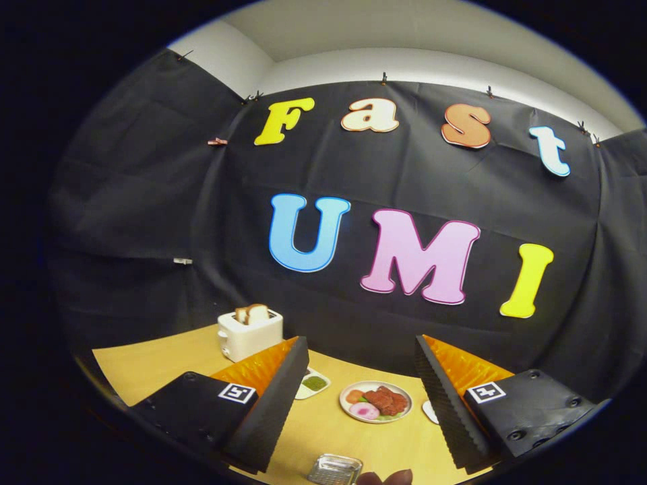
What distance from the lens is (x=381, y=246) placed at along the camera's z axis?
29.23 inches

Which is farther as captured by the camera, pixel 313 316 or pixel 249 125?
pixel 249 125

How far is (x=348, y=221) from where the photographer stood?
79.3cm

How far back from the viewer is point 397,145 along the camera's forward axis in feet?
2.400

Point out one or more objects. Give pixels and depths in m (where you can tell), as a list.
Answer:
- round plate (353, 408): 0.415 m
- white toaster (251, 334): 0.608 m
- silver wire mesh holder (333, 469)
- wooden table (151, 370)

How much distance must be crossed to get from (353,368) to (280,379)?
2.382ft

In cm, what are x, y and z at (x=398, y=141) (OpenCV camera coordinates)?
(26.7, -45.2, 73.0)

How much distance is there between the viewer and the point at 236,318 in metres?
0.662

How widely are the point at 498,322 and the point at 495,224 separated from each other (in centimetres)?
41.5

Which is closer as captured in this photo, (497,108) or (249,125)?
(497,108)

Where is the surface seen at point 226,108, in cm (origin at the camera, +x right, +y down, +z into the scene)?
(-64.5, -92.6, 100.6)

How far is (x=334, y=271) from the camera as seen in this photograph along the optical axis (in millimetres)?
808

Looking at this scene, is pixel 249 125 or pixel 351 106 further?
pixel 249 125

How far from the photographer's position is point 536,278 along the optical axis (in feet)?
1.664

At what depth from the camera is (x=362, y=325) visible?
760mm

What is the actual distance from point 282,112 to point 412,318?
1.250m

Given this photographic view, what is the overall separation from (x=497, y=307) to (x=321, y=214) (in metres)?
0.768

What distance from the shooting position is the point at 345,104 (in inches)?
32.47
